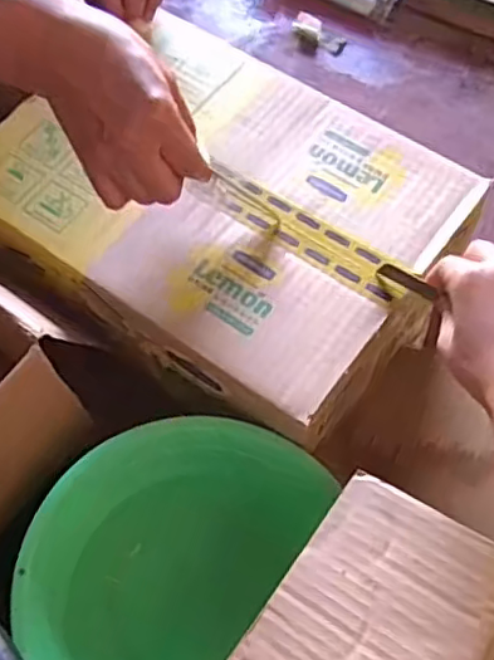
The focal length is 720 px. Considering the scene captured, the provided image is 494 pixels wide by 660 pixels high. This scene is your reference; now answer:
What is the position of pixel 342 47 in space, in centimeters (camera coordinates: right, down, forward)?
(9.8, -29.5, 80.0)

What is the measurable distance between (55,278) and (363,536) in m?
0.293

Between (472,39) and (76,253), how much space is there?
50.5 cm

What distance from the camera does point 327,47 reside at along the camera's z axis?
801 mm

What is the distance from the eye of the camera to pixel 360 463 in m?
0.584

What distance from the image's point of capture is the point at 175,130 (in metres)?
0.452

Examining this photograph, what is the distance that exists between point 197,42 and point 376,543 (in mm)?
433

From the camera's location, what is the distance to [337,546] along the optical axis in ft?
1.421

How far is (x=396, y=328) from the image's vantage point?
1.636 ft

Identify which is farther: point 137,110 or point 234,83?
point 234,83

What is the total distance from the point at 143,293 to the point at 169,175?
8.0 centimetres

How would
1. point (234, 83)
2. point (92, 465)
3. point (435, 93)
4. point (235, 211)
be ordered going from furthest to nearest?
point (435, 93)
point (234, 83)
point (235, 211)
point (92, 465)

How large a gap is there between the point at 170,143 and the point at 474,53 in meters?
0.461

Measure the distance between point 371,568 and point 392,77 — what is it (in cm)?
54.3

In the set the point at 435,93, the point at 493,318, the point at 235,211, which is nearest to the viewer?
the point at 493,318

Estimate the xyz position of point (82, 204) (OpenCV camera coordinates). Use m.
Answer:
(-0.123, -0.092, 0.539)

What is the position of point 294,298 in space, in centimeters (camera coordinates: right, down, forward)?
(3.1, -2.0, 49.8)

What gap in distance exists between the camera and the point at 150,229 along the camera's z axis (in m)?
0.521

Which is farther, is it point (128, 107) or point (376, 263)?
point (376, 263)

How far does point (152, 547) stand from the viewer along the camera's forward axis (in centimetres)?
50.6

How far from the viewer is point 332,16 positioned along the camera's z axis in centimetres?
81.8

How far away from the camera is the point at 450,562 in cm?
41.7

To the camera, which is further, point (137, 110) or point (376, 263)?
point (376, 263)
